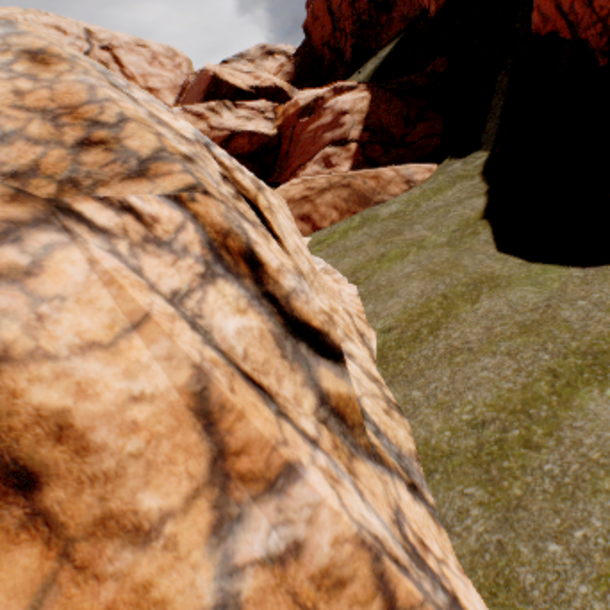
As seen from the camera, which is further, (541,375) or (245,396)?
(541,375)

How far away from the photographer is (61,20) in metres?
68.2

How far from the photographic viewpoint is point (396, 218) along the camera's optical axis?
49.5ft

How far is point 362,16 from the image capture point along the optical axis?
44056 mm

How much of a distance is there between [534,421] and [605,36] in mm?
10777

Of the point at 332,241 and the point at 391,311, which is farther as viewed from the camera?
the point at 332,241

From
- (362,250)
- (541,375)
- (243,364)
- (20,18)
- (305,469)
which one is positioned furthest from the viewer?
(20,18)

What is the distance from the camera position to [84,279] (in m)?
4.46

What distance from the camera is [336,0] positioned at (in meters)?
46.8

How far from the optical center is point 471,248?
11.9 m

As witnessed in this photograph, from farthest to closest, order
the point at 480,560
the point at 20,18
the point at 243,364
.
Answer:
1. the point at 20,18
2. the point at 480,560
3. the point at 243,364

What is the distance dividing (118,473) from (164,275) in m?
1.79

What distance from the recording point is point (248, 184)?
853cm

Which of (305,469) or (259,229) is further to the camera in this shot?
(259,229)

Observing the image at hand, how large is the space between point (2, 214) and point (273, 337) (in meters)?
2.55

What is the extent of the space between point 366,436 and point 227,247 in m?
2.37

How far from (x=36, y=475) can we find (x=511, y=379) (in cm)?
599

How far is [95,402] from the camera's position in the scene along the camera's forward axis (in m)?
4.03

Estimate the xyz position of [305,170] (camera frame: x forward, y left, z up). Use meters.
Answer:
(22.07, -0.09, 5.40)

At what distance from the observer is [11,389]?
3.78 meters

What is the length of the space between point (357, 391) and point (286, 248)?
232cm

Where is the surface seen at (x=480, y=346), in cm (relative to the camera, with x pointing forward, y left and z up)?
(867, -270, -59)

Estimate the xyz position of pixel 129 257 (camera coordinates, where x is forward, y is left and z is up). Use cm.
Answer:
(495, 143, 44)
